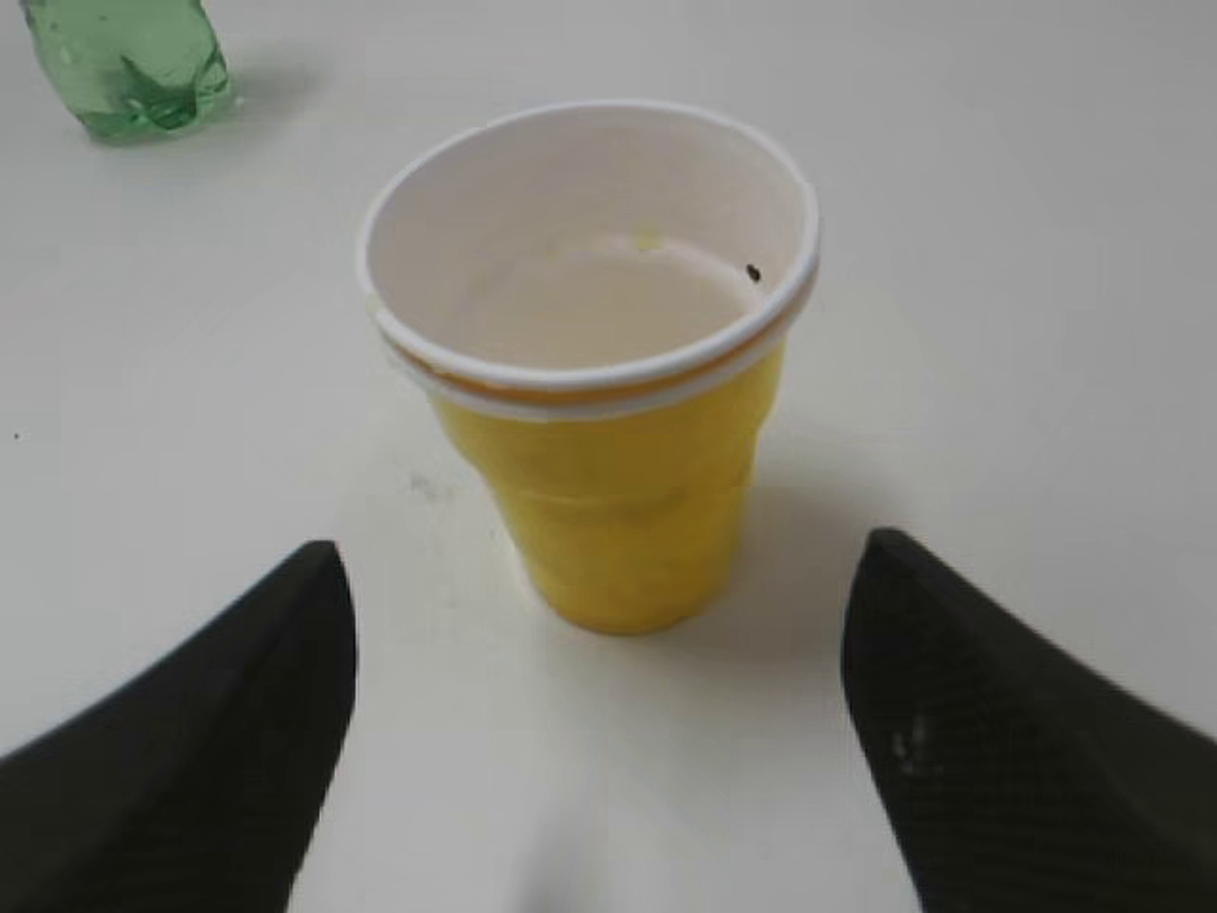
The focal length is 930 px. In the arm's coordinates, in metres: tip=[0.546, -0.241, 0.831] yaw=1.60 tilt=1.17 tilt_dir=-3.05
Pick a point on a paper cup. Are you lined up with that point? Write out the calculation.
Paper cup: pixel (615, 465)
Where the gripper would land, going straight down: (645, 784)
Gap right in the picture ≈ 0.003 m
Gap up in the picture ≈ 0.025 m
Picture right, in the arm's axes = (cos(yaw), sin(yaw)) = (cos(1.60), sin(1.60)) = (-0.029, 1.000)
Picture up, in the arm's axes = (-sin(yaw), cos(yaw)) = (-1.000, -0.029)
Move = gap right * picture right + gap up * picture up = 0.003 * (-0.029, 1.000) + 0.025 * (-1.000, -0.029) = (-0.025, 0.002) m
Goal = tip + move = (0.546, -0.241) + (-0.025, 0.002) = (0.521, -0.239) m
Length of the move = sqrt((-0.025)^2 + 0.002^2) = 0.025 m
Lined up (within 0.02 m)? 0.025 >= 0.02, so no
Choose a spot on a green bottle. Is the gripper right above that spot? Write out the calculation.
Green bottle: pixel (137, 67)
Where the gripper would land, going straight down: (645, 784)
Gap right in the picture ≈ -0.161 m
Gap up in the picture ≈ 0.245 m
Picture right, in the arm's axes = (cos(yaw), sin(yaw)) = (cos(1.60), sin(1.60)) = (-0.029, 1.000)
Picture up, in the arm's axes = (-sin(yaw), cos(yaw)) = (-1.000, -0.029)
Move = gap right * picture right + gap up * picture up = -0.161 * (-0.029, 1.000) + 0.245 * (-1.000, -0.029) = (-0.240, -0.168) m
Goal = tip + move = (0.546, -0.241) + (-0.240, -0.168) = (0.306, -0.409) m
Length of the move = sqrt((-0.240)^2 + (-0.168)^2) = 0.293 m
Lined up (within 0.02 m)? 0.293 >= 0.02, so no
